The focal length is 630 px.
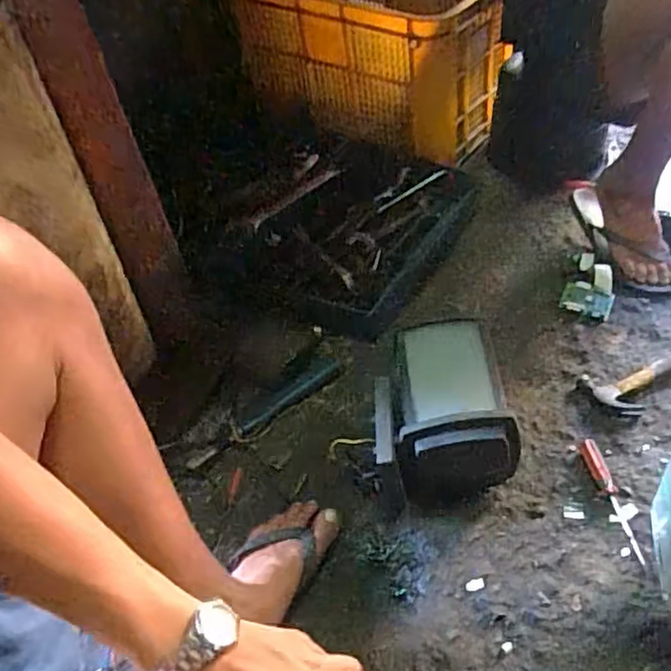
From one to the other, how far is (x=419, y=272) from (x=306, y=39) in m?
0.541

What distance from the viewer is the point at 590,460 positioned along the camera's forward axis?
792 mm

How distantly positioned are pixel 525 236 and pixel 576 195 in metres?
0.117

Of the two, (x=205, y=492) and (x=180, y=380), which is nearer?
(x=205, y=492)

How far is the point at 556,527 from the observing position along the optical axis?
75.5 cm

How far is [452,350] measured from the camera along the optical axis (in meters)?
0.825

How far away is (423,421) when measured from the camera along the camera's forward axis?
0.728 metres

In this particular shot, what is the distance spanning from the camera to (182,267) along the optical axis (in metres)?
1.097

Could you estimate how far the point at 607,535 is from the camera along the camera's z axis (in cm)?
73.4

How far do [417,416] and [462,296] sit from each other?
390 millimetres

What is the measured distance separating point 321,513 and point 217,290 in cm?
45.1

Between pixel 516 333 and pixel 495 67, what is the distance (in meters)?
0.578

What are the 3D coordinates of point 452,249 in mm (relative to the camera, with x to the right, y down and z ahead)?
(220, -146, 1130)

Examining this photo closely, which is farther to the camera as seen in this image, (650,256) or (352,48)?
(352,48)

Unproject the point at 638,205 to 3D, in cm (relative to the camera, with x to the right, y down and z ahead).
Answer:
(53.9, -22.5, 106.0)

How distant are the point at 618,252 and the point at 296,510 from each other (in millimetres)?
712

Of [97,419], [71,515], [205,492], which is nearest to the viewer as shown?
[71,515]

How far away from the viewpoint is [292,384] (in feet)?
3.306

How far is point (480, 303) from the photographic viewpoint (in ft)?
3.444

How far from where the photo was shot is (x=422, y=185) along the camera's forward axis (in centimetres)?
121.0

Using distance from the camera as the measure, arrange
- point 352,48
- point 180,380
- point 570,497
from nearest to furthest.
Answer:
point 570,497
point 180,380
point 352,48

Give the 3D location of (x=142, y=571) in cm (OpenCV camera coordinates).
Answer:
(-12.1, 15.7, 42.7)

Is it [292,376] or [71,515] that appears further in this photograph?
[292,376]
